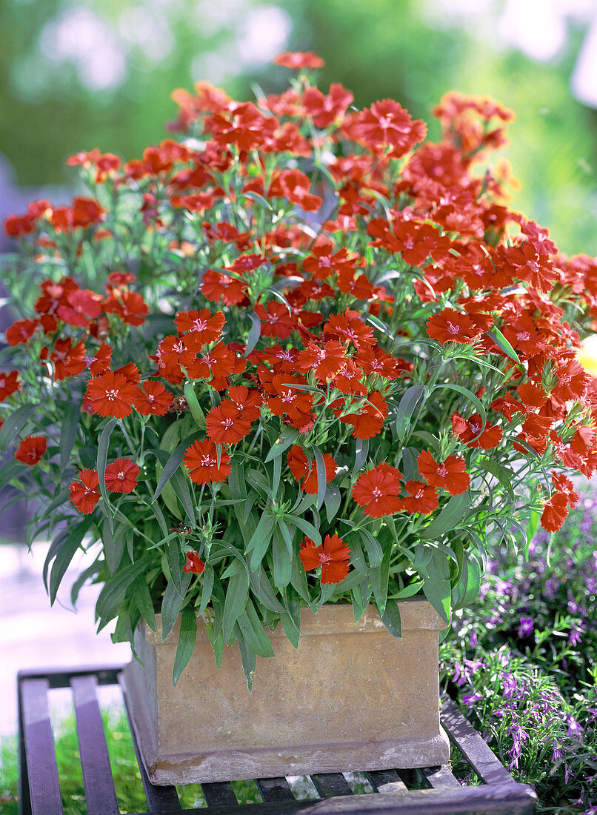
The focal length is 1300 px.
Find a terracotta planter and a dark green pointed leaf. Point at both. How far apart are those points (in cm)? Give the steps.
Terracotta planter: pixel (293, 700), depth ≈ 111.2 cm
Dark green pointed leaf: pixel (185, 642), depth ≈ 106.5 cm
Gap across the image ≈ 10.6 cm
Depth gap = 111.2 − 106.5 = 4.7 cm
Total distance = √(gap across the image² + depth gap²) = √(10.6² + 4.7²) = 11.6 cm
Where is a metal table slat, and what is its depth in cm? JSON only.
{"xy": [473, 746], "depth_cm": 113.7}
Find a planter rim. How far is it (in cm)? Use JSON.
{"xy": [329, 621], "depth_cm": 109.9}
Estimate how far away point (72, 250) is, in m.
1.419
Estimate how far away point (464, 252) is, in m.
1.139
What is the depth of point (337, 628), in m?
1.102
